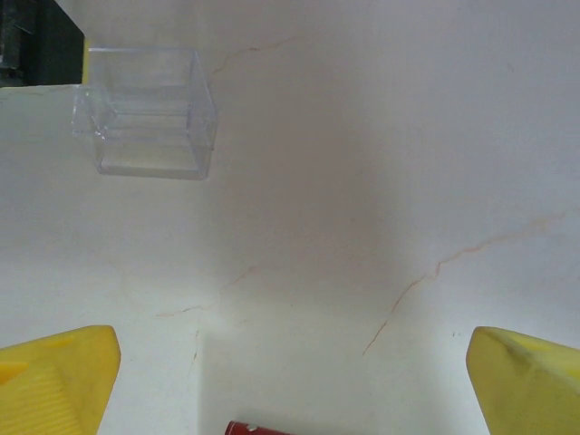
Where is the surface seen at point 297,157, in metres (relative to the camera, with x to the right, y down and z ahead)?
(0.008, -0.051, 0.299)

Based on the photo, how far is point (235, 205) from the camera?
0.294 meters

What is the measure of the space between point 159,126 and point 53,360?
0.289 metres

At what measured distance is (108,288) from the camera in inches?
11.33

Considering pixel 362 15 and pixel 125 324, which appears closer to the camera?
pixel 125 324

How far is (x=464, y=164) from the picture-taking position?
0.277 m

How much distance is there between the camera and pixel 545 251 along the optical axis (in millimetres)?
250

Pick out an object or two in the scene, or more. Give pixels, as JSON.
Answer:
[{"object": "clear plastic box", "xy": [145, 113]}]

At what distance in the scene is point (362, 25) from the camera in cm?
32.9

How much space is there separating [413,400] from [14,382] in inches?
9.25

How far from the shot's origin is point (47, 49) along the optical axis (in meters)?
0.226

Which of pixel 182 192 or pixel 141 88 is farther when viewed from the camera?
pixel 141 88

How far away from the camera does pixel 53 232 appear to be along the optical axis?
1.019 ft

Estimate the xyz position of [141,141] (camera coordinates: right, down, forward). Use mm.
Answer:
(-134, -69, 325)

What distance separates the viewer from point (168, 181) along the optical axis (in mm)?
309

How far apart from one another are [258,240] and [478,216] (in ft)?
0.550

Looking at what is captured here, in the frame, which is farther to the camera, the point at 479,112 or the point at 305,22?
the point at 305,22

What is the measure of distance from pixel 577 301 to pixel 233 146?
28.0cm
